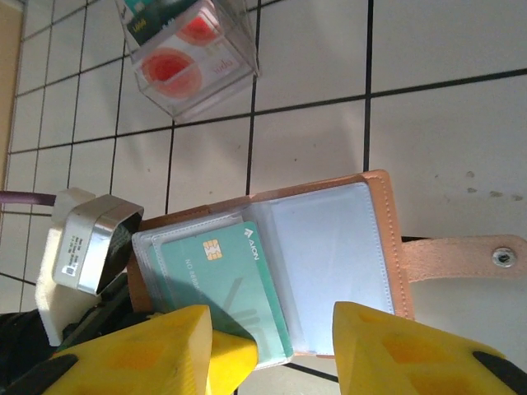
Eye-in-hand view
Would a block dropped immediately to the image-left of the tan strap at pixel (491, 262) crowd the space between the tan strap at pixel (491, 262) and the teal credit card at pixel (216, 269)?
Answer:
yes
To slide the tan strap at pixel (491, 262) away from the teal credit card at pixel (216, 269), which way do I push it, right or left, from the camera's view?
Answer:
right
